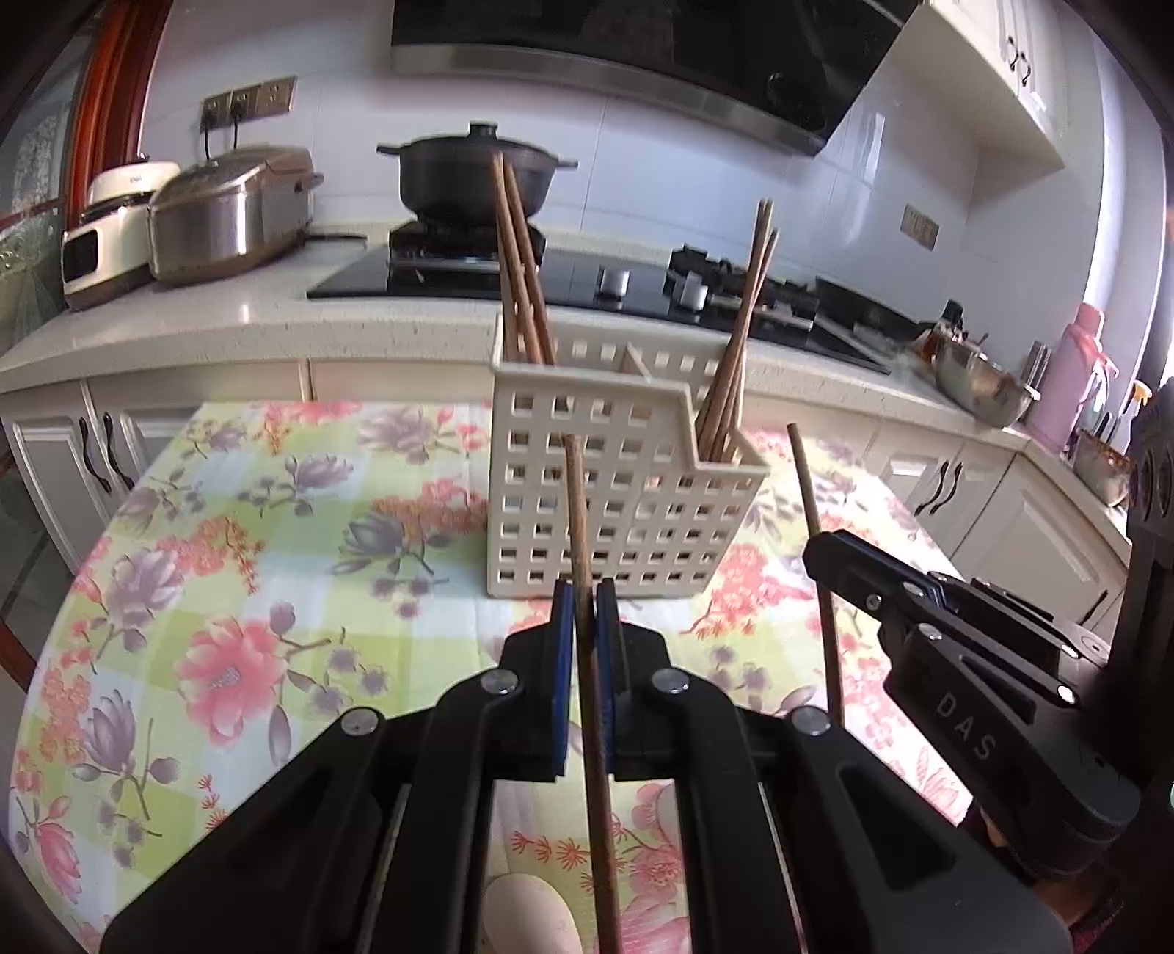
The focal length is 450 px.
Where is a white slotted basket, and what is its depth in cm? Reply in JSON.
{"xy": [625, 385], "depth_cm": 18.2}
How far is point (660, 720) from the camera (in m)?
0.07
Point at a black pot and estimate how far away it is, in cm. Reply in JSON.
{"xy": [446, 173], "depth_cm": 45.8}
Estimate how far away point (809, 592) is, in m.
0.31
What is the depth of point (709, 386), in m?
0.28
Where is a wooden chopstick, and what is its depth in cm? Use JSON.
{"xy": [808, 494], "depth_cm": 16.6}
